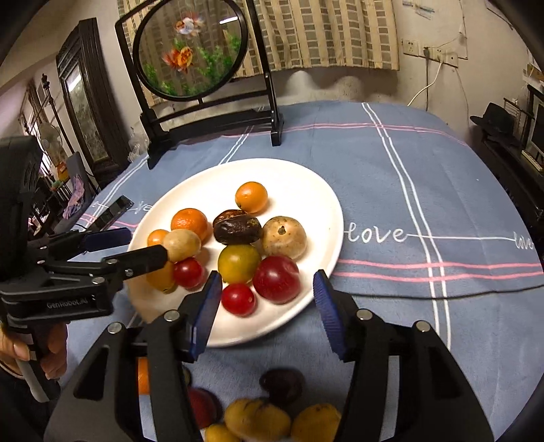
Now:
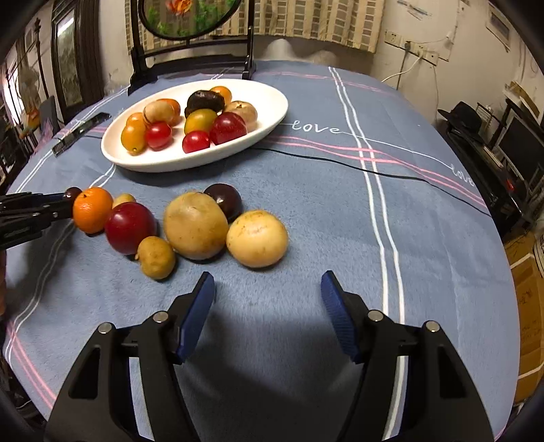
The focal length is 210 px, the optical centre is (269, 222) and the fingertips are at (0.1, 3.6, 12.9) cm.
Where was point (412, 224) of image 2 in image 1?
[475, 359]
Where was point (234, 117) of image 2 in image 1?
[283, 267]
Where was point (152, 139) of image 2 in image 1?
[182, 280]
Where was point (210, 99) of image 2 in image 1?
[243, 231]
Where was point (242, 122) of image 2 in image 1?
[294, 270]
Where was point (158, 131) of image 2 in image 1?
[188, 270]
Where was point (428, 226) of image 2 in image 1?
[487, 351]
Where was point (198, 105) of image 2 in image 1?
[230, 238]
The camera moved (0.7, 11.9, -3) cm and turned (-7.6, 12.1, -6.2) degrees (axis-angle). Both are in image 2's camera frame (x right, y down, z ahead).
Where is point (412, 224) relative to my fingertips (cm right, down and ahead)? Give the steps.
In image 1: (475, 359)
Lens distortion: too large to triangulate
Estimated depth ~ 16.1 cm
Right of the camera ~ 13.3 cm
Down from the camera ~ 0.3 cm
Offset = (right, down, depth) - fingertips = (13.3, 0.3, 16.1) - (0.1, 3.6, 12.9) = (13.2, -3.3, 3.2) cm
If I closed now, would that point be between the fingertips? no
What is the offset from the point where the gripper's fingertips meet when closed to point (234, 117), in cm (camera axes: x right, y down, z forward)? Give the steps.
In image 1: (283, 267)
Lens distortion: too large to triangulate
Estimated depth ~ 18.4 cm
Right of the camera ~ -3.4 cm
Down from the camera ~ -10.1 cm
Offset = (right, down, depth) - fingertips = (-3.4, -10.1, 18.4) - (0.1, 3.6, 12.9) = (-3.5, -13.7, 5.5) cm
If I closed now, would that point be between the fingertips? no
